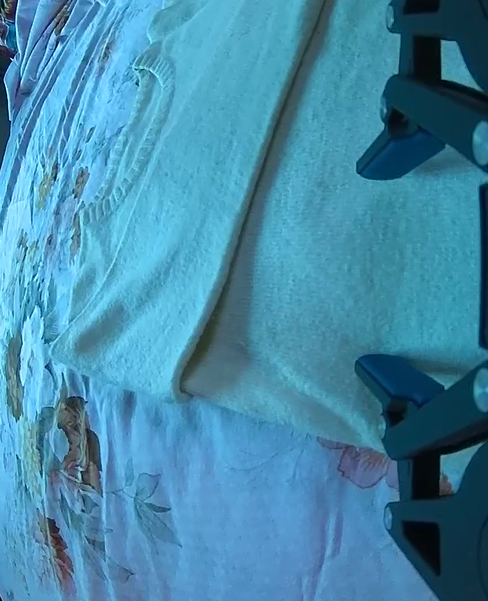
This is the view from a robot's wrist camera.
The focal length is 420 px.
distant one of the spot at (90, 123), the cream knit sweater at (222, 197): The spot at (90, 123)
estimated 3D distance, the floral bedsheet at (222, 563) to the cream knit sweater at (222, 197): 207 mm
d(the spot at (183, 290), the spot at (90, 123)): 327 mm
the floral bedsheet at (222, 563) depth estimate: 204 mm
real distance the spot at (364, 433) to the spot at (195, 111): 232 mm
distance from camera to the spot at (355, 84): 176 mm
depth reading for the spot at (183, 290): 238 mm
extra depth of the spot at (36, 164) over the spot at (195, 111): 343 mm
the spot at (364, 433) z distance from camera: 151 mm
